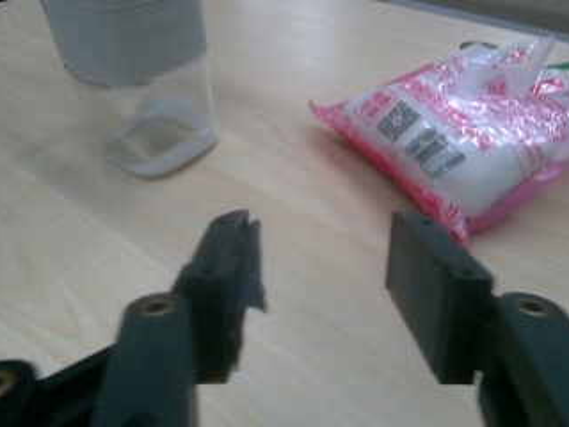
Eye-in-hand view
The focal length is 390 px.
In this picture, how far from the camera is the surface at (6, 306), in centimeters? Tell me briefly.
Estimated at 18.7cm.
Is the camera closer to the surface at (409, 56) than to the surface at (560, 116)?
No.
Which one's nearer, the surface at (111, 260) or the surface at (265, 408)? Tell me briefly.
The surface at (265, 408).
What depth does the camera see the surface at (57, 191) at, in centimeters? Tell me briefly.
Maybe 24.5cm.
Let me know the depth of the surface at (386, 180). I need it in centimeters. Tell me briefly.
25.7cm.
